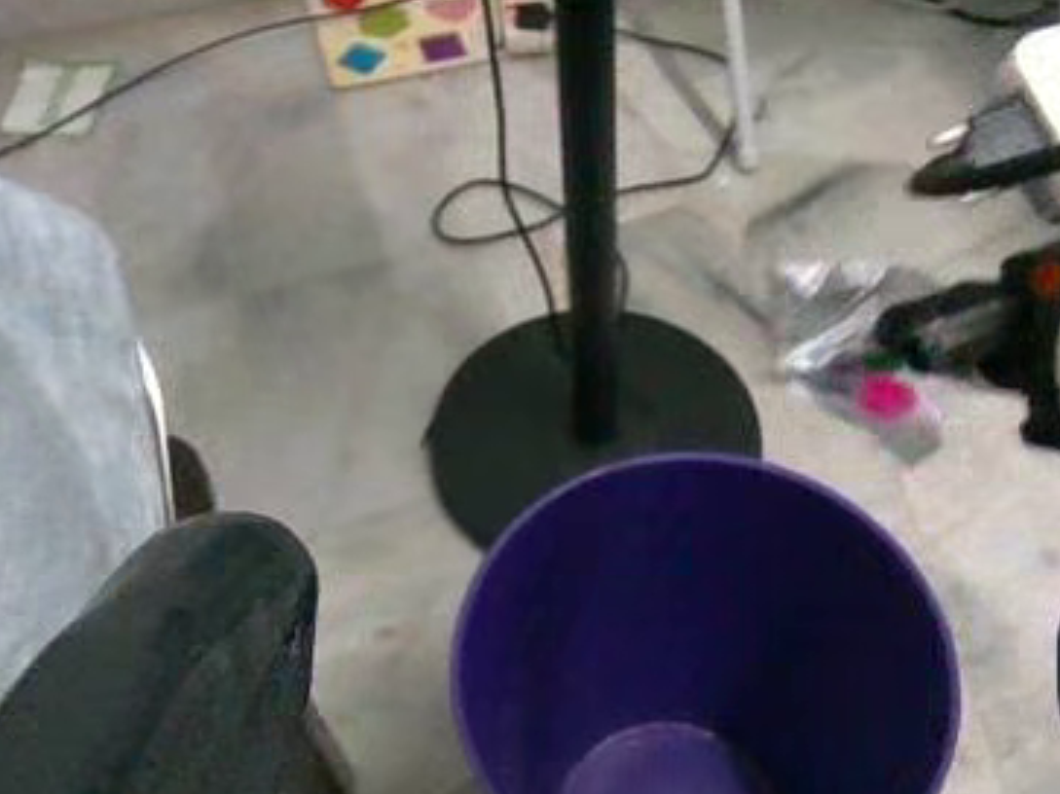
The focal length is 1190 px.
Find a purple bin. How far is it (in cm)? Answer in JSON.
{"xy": [711, 690], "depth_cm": 85.2}
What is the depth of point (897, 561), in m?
0.66
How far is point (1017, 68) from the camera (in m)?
0.30
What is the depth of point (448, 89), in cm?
126.0
